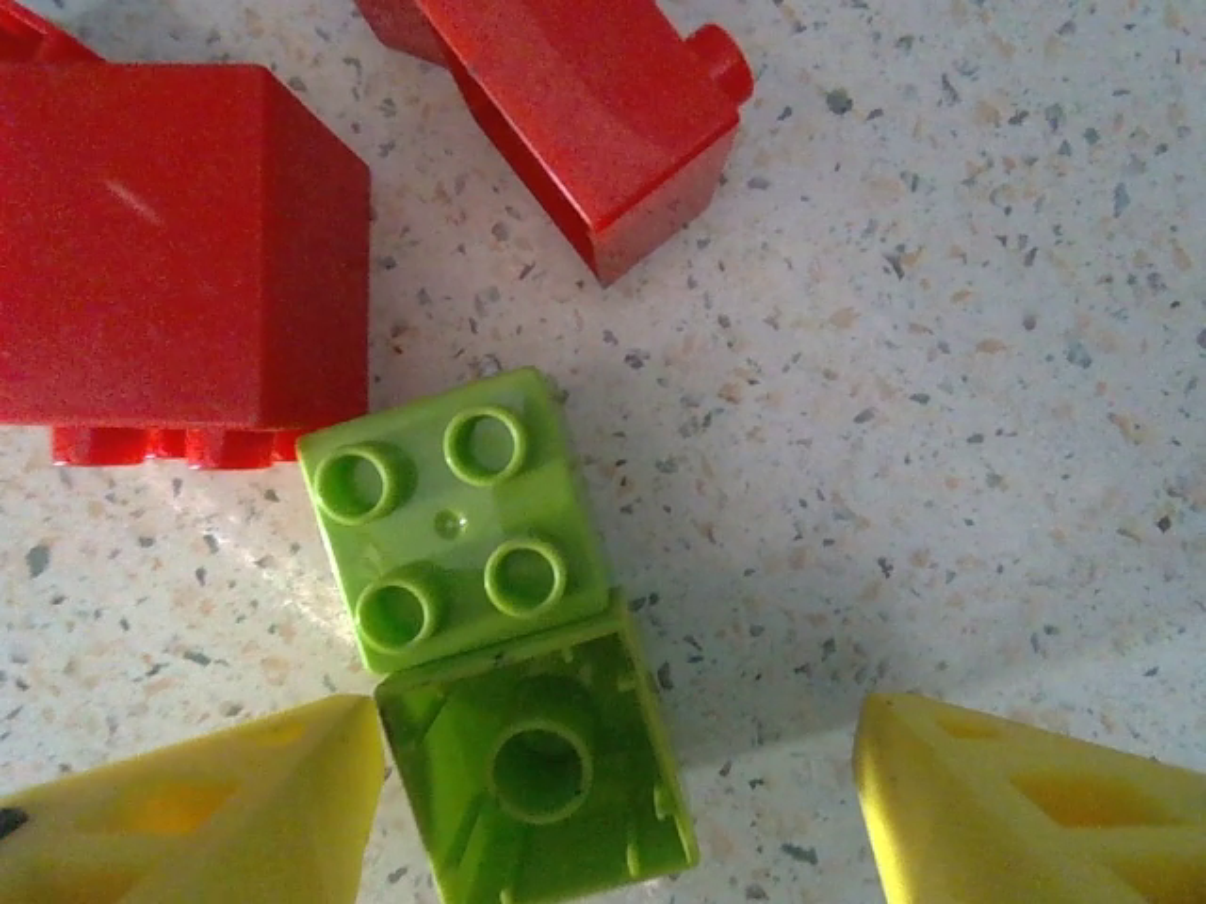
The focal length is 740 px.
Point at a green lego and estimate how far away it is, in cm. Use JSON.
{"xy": [534, 758], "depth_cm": 9.4}
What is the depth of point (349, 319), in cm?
10.0
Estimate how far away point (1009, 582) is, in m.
0.11
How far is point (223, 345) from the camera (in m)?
0.08
